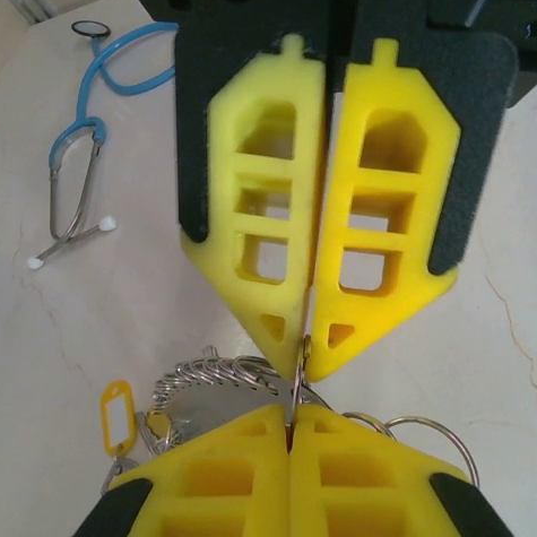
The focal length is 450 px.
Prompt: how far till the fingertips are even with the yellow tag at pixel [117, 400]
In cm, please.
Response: 14.4 cm.

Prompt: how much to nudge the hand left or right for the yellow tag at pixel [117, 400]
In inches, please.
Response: 4.2 in to the left.

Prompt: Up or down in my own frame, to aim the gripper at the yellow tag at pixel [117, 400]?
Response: Down.

